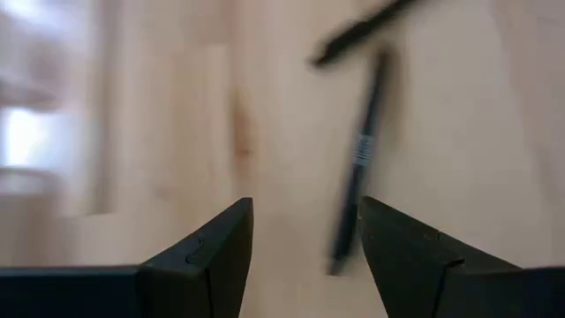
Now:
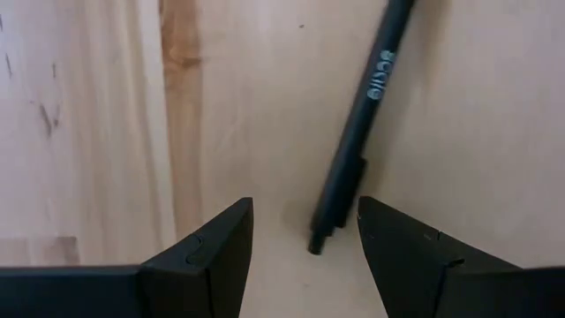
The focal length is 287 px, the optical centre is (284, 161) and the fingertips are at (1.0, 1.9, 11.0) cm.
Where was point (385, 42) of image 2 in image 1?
[361, 130]
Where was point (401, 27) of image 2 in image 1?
[369, 116]
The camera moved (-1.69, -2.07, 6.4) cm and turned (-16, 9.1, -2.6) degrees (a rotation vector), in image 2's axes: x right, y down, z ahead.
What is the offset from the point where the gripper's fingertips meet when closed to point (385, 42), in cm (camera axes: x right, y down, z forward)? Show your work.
In image 1: (361, 130)
Lens distortion: small
Without the rotation = (361, 130) rotated by (16, -9.1, 2.6) degrees = (320, 49)
Shift in x = 320 - 385 = -65 px
Pixels from centre = 320 - 284 = 36 px
Depth = (focal length * move right - pixels from centre * move ahead) / shift = (287 * (-1.69) - 36 * 6.4) / (-65) = (-485.03 - 230.4) / (-65) = -715.43 / (-65) = 11.0 cm
Right of the camera = (x - centre x) * depth / focal length = (385 - 284) * 11.0 / 287 = 3.9 cm
Down from the camera = (y - centre y) * depth / focal length = (42 - 161) * 11.0 / 287 = -4.6 cm
Offset = (right, down, depth) - fingertips = (3.9, -4.6, 11.0) - (1.0, 1.9, 11.0) = (2.9, -6.5, 0.0) cm
Is that point where the fingertips would close? no
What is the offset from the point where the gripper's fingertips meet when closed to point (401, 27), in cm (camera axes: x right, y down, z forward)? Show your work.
In image 1: (369, 116)
Lens distortion: small
Without the rotation = (369, 116) rotated by (16, -9.1, 2.6) degrees = (330, 34)
Shift in x = 330 - 401 = -71 px
Pixels from centre = 330 - 284 = 46 px
Depth = (focal length * move right - pixels from centre * move ahead) / shift = (287 * (-1.69) - 46 * 6.4) / (-71) = (-485.03 - 294.4) / (-71) = -779.43 / (-71) = 11.0 cm
Right of the camera = (x - centre x) * depth / focal length = (401 - 284) * 11.0 / 287 = 4.5 cm
Down from the camera = (y - centre y) * depth / focal length = (27 - 161) * 11.0 / 287 = -5.1 cm
Offset = (right, down, depth) - fingertips = (4.5, -5.1, 11.0) - (1.0, 1.9, 11.0) = (3.5, -7.0, 0.0) cm
Is that point where the fingertips would close? no
